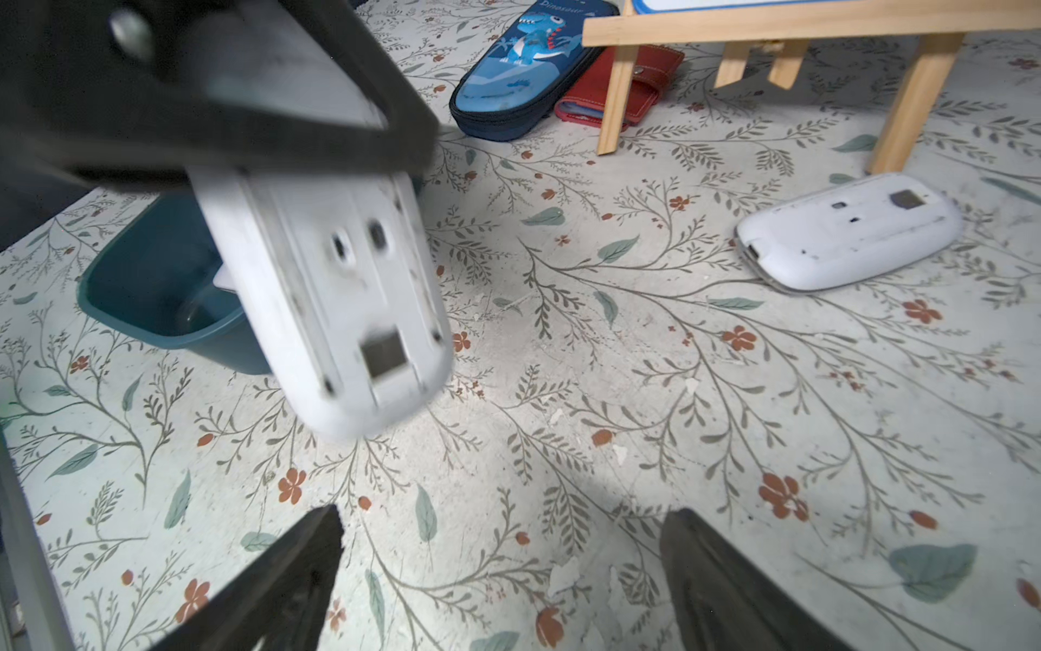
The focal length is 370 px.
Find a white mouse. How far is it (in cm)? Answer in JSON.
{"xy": [854, 231], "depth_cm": 19.6}
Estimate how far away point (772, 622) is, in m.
0.060
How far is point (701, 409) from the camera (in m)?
0.189
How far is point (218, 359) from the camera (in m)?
0.223
